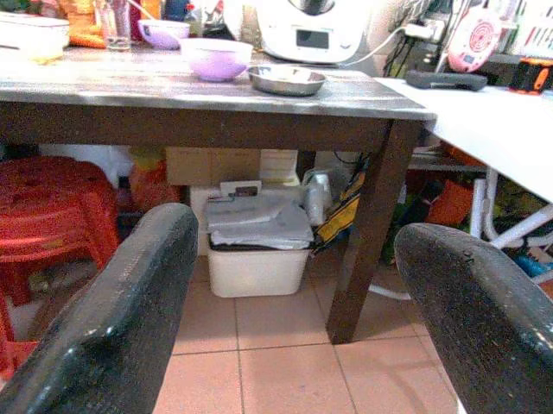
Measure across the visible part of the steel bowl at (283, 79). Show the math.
Physical span ≈ 13.1 cm
Endpoints: (250, 77), (322, 83)
Span in the image = √((322 - 250)² + (83 - 77)²) = 72 px
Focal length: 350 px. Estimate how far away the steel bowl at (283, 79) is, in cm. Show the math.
Distance = focal length · physical span / span in the image = 350 · 13.1 / 72 = 63.7 cm
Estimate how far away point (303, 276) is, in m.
1.258
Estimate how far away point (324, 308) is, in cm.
114.8
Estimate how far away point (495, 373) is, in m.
0.065
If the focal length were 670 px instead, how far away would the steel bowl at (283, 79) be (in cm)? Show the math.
Distance = focal length · physical span / span in the image = 670 · 13.1 / 72 = 121.9 cm
